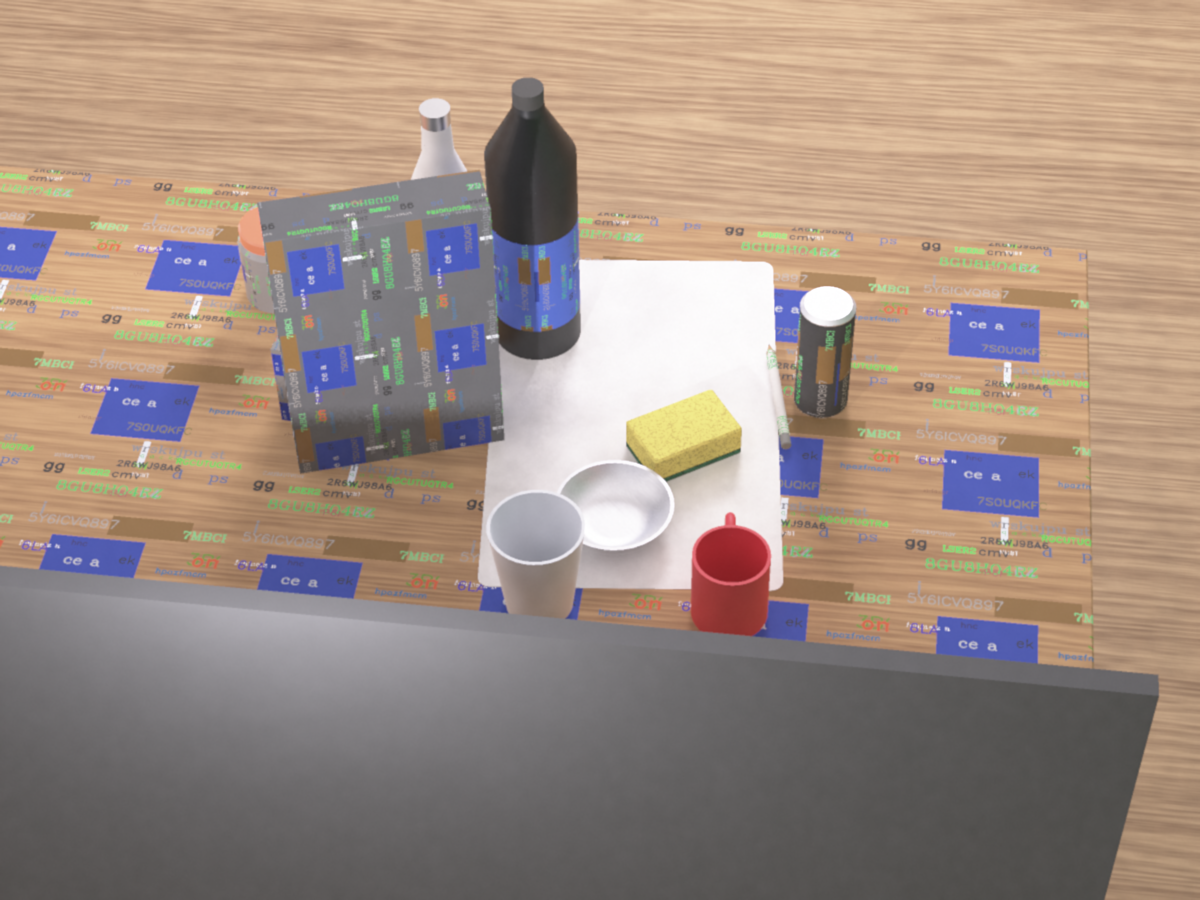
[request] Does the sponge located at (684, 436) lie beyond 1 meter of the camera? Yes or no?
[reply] Yes
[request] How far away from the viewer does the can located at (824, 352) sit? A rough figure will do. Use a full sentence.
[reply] The distance between the lens and the can located at (824, 352) is 2.2 meters.
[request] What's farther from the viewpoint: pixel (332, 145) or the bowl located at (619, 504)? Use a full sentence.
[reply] Between the bowl located at (619, 504) and pixel (332, 145), the one that lies farther from the camera is pixel (332, 145).
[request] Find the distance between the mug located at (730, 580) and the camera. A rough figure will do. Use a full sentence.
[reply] By my estimate, the mug located at (730, 580) is 2.2 meters from the camera.
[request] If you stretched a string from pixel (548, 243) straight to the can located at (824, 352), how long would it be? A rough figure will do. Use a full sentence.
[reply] Measured point to point, pixel (548, 243) and the can located at (824, 352) are 0.3 meters apart.
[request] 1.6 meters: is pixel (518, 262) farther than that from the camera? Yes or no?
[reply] Yes
